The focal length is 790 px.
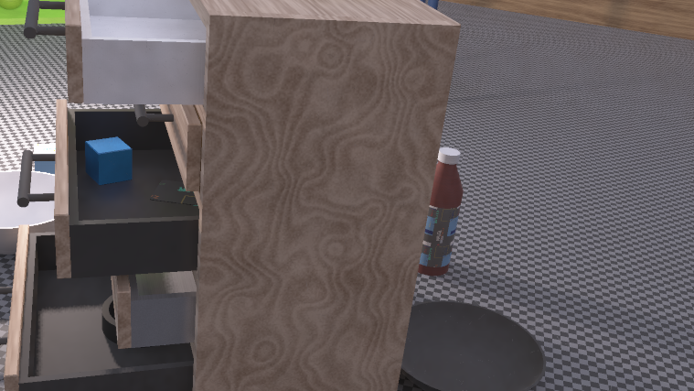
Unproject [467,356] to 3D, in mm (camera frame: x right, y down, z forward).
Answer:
(150, 200, 974)

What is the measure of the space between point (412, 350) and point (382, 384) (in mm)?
119

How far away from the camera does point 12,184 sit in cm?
115.8

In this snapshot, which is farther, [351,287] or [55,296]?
[55,296]

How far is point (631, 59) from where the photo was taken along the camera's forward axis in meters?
2.574

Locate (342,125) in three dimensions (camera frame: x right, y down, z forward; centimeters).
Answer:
(-0.4, -6.2, 70.2)

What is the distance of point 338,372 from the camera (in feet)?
2.713

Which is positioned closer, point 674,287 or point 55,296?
point 55,296

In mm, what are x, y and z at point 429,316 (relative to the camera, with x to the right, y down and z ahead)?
(105, 154, 1003)

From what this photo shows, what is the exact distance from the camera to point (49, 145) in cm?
132.2

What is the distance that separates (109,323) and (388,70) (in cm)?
44.5

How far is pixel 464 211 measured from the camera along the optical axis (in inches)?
53.88

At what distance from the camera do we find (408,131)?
0.725m

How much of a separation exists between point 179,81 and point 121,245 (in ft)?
0.533

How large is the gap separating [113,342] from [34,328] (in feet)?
0.287

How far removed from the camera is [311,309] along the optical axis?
0.780 m

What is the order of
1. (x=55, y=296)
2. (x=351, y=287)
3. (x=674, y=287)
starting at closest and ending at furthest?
1. (x=351, y=287)
2. (x=55, y=296)
3. (x=674, y=287)

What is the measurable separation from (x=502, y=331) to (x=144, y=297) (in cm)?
46.4

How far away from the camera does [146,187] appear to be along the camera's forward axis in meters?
0.892

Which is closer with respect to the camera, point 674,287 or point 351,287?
point 351,287

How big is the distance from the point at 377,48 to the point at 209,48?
144 millimetres

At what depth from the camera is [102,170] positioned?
0.877 meters

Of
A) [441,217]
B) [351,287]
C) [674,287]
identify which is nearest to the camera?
[351,287]
